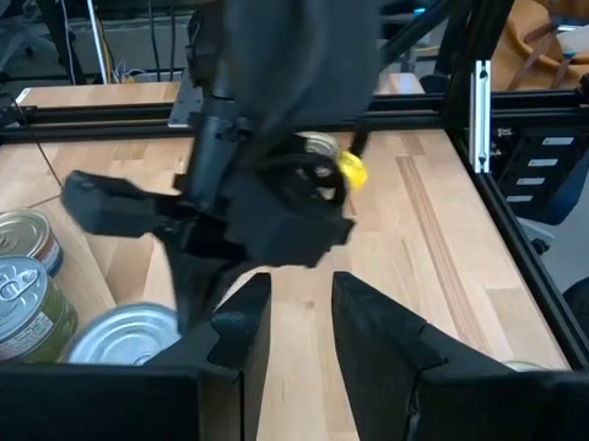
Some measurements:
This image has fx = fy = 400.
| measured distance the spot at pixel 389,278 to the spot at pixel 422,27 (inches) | 13 |
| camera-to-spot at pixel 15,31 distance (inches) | 87 |
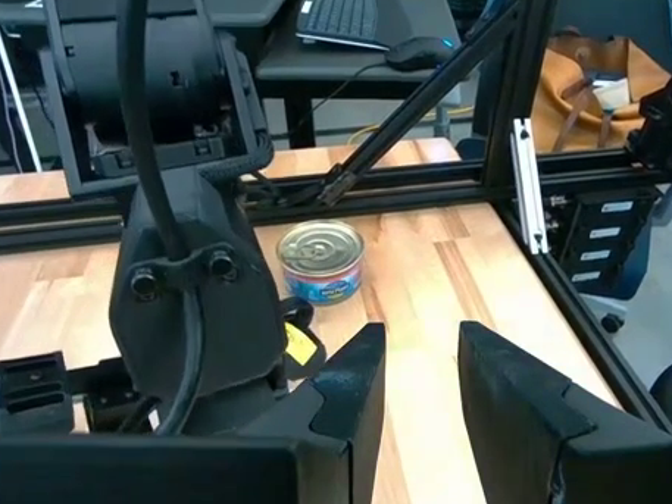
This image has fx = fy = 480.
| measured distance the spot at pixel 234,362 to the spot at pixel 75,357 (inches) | 12 |
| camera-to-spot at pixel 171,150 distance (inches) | 8 |
